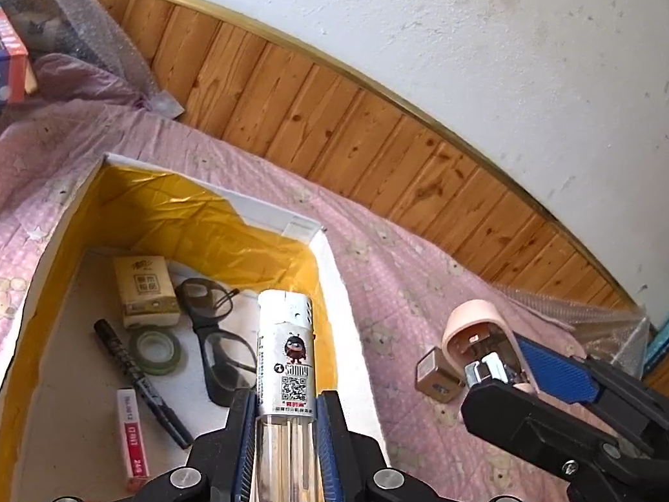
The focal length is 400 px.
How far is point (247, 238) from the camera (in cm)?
39.5
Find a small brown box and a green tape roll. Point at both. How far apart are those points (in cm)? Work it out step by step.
Small brown box: pixel (436, 378), depth: about 46.0 cm
Green tape roll: pixel (156, 349), depth: about 33.9 cm
Gap across the image: about 30.6 cm
Depth gap = 46.0 - 33.9 = 12.1 cm
Total distance = sqrt(gap across the image^2 + depth gap^2) = sqrt(30.6^2 + 12.1^2) = 32.9 cm
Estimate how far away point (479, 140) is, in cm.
65.3
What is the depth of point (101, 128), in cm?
52.6
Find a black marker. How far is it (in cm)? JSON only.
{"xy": [163, 413], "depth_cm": 29.6}
